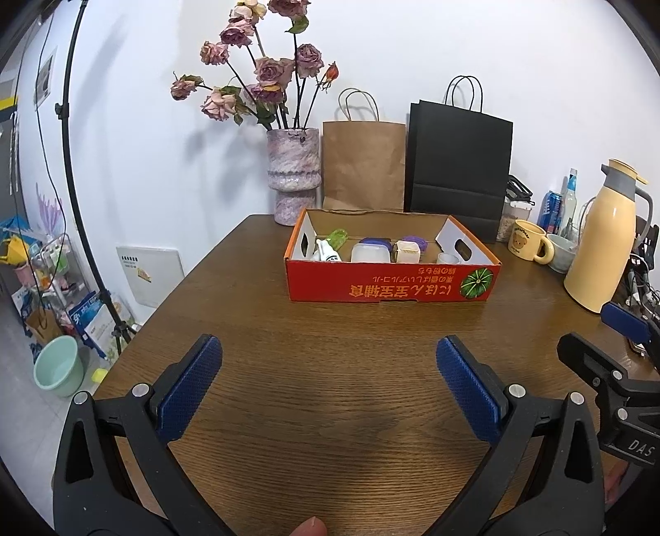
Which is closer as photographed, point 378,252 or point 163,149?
point 378,252

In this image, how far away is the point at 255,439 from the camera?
181 millimetres

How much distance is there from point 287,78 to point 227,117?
0.495 ft

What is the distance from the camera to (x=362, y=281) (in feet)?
1.115

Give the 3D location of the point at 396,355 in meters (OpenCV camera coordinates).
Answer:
(0.080, 0.110, 0.274)

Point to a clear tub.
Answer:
(370, 252)

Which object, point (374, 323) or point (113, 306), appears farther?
point (113, 306)

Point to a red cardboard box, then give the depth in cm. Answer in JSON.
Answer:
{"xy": [391, 285], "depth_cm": 34.2}

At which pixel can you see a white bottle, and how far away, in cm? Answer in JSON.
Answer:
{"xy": [328, 252], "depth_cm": 41.9}

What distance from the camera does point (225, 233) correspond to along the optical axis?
0.772m

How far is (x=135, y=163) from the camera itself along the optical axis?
0.674m

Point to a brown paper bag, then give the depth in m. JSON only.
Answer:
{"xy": [362, 165], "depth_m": 0.570}

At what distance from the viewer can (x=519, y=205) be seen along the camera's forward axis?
1.647 feet

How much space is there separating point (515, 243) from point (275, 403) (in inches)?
24.21

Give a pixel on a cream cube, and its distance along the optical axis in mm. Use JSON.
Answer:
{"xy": [407, 252], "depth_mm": 442}

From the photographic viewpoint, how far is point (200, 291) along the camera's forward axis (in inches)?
14.85

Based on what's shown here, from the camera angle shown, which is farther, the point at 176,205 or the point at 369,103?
the point at 176,205

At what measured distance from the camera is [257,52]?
0.485 meters

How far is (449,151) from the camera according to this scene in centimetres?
48.6

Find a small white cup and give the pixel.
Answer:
(448, 259)

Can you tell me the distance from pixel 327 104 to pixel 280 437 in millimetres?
672

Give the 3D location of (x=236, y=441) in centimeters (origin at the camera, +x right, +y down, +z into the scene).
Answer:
(-8.3, 16.3, 17.7)

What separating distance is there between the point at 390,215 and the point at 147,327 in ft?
1.624
